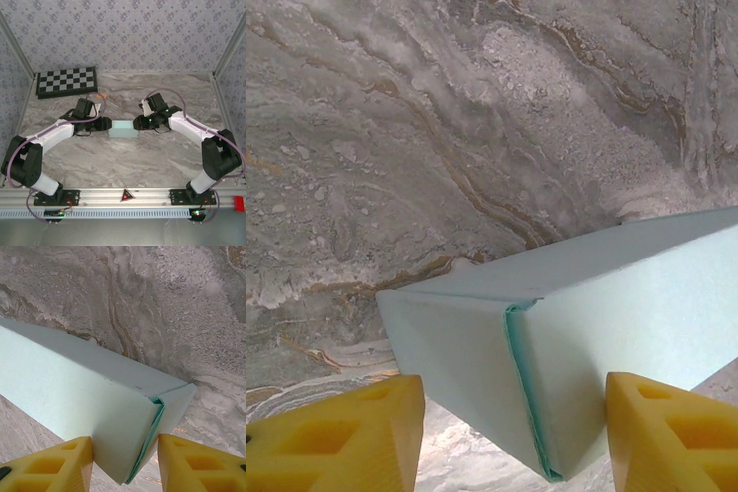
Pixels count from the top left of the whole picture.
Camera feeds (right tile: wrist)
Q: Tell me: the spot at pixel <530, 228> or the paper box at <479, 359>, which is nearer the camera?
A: The paper box at <479, 359> is closer.
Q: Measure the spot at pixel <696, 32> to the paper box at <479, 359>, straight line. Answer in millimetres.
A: Around 315 mm, point to point.
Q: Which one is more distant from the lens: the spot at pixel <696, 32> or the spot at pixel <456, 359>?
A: The spot at pixel <696, 32> is the more distant one.
